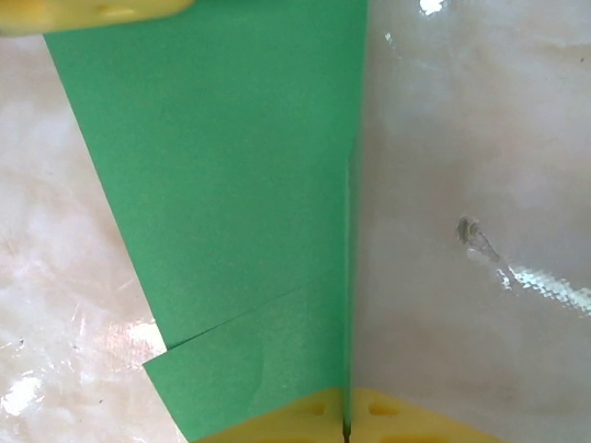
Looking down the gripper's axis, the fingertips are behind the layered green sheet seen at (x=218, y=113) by 0.037 metres.
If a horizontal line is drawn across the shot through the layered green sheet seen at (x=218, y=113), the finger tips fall below it.
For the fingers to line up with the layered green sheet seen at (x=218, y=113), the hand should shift 0.031 metres left.
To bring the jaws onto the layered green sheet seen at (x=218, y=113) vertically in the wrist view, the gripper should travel 0.056 metres up.
